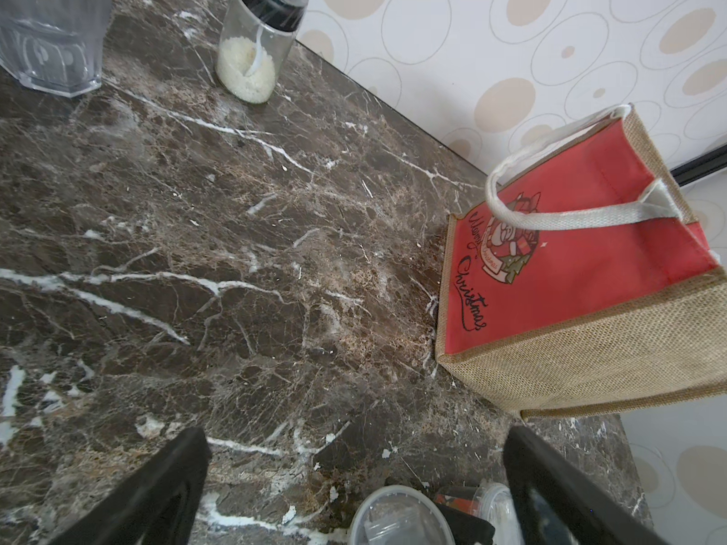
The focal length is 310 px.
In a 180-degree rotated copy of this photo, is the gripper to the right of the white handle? Yes
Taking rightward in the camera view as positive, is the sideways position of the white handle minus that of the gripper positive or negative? Positive
